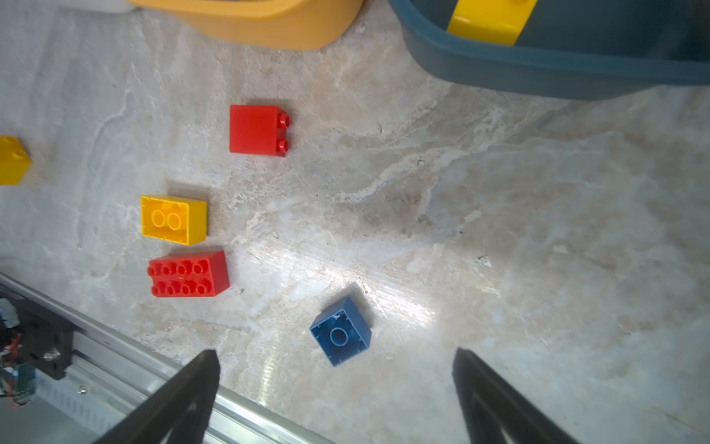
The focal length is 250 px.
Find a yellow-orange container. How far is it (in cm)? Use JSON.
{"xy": [299, 25], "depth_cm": 13.3}
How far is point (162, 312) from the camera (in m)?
0.25
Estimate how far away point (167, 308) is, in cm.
24.3
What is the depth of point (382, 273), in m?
0.18
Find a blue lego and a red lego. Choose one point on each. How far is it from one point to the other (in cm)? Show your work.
Blue lego: at (341, 332), depth ≈ 18.2 cm
Red lego: at (257, 124), depth ≈ 17.8 cm
Offset in the image plane ≈ 15.3 cm
Depth offset = 18.2 − 17.8 = 0.4 cm
Total distance = √(offset in the image plane² + depth offset²) = √(15.3² + 0.4²) = 15.3 cm
